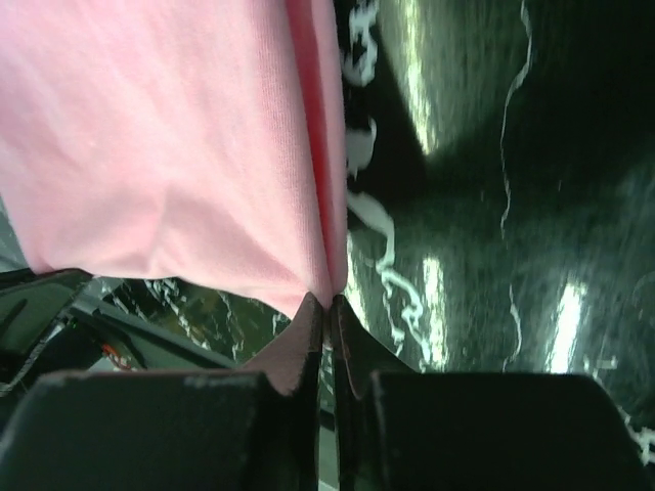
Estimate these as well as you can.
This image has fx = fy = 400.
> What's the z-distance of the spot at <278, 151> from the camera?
Approx. 5.2 inches.
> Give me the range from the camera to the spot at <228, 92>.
Approx. 5.5 inches.
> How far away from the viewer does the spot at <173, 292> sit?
Approx. 12.5 inches.
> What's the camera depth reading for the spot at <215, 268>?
Approx. 7.5 inches.
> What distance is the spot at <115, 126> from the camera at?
Approx. 7.5 inches.
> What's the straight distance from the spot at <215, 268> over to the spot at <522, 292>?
Approx. 5.2 inches.
